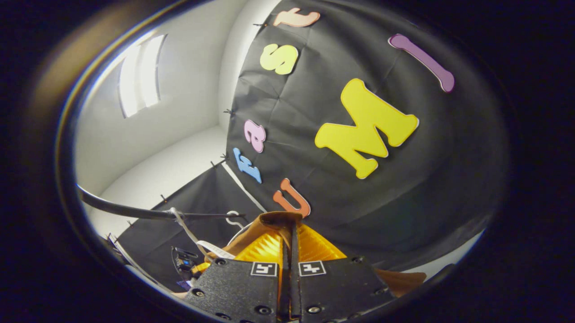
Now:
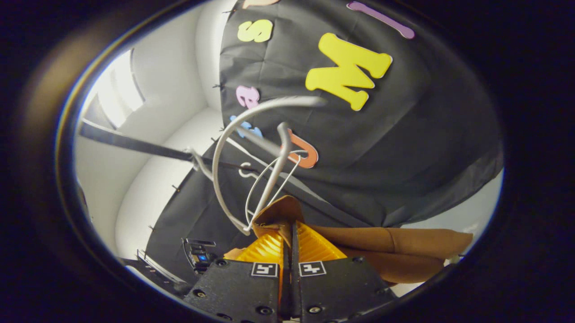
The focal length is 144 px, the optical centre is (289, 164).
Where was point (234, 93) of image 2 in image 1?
[242, 125]
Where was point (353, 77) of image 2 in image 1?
[367, 142]
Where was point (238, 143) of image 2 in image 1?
[236, 175]
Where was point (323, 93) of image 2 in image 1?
[331, 152]
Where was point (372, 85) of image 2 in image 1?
[385, 154]
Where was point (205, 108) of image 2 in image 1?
[215, 125]
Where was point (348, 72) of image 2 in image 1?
[364, 135]
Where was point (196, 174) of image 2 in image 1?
[187, 192]
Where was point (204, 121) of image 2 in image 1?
[210, 140]
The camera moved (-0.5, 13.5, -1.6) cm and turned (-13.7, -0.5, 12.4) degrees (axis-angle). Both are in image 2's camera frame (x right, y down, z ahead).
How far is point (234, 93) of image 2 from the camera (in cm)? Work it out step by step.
Same point in image 1: (242, 125)
Lens distortion: too large to triangulate
Depth by eye ≈ 88.7 cm
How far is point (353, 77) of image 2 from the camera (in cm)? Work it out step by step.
Same point in image 1: (367, 142)
Lens distortion: too large to triangulate
Depth by eye ≈ 43.0 cm
